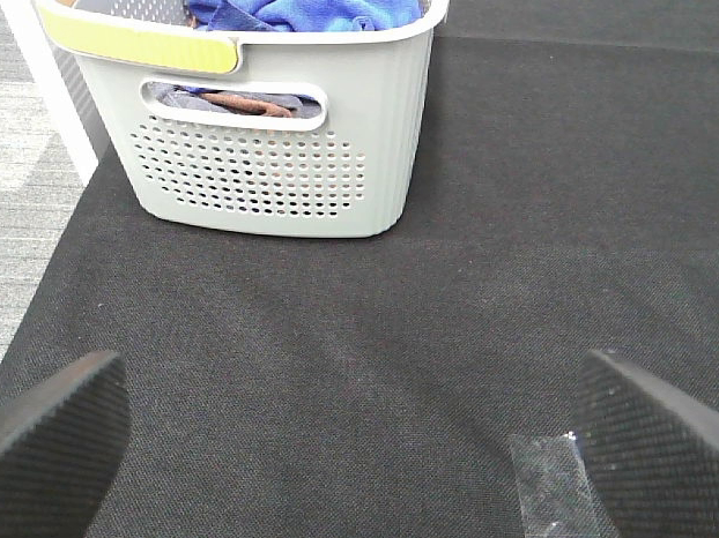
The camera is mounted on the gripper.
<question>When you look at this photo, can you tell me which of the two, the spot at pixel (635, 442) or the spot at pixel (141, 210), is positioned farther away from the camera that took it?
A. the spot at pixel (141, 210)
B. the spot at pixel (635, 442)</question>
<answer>A.</answer>
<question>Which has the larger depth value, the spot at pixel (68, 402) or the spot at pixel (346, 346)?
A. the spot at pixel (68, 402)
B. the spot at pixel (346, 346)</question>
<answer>B.</answer>
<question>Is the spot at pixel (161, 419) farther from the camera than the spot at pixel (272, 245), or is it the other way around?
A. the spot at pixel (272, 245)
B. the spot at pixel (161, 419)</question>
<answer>A.</answer>
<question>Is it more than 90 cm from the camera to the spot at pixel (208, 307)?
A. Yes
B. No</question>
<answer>B.</answer>
